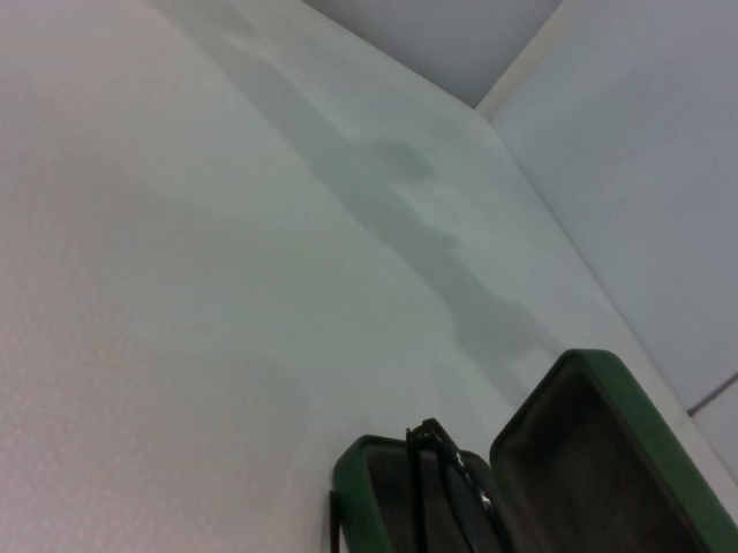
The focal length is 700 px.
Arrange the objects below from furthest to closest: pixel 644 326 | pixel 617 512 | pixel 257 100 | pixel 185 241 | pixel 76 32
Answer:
pixel 644 326
pixel 257 100
pixel 76 32
pixel 185 241
pixel 617 512

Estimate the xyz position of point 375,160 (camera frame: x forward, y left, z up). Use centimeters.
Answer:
(42.4, 0.1, 7.2)

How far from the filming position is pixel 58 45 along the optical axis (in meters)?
0.289

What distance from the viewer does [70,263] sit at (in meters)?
0.209

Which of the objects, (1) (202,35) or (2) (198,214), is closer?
(2) (198,214)

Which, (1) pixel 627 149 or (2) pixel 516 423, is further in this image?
(1) pixel 627 149

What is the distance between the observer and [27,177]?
22.3 centimetres

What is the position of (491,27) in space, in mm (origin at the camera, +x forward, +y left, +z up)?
(660, -108, 237)

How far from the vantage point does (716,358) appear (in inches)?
17.65

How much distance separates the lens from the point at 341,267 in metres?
0.307

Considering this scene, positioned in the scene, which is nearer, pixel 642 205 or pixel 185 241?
pixel 185 241

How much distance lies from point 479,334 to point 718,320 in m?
0.199

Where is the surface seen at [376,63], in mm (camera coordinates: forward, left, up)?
(585, 0, 179)

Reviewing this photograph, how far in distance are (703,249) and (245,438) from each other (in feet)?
1.242

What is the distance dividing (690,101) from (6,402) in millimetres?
492

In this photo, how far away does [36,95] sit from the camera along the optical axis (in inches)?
10.09

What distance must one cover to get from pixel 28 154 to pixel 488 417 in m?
0.201

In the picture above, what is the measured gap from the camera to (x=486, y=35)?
2.178 ft

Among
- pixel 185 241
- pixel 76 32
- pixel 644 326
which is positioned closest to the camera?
pixel 185 241

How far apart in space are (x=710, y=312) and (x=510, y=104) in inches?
11.30

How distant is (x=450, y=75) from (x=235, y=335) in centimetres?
51.3

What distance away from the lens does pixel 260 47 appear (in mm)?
435

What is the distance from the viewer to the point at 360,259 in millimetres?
324
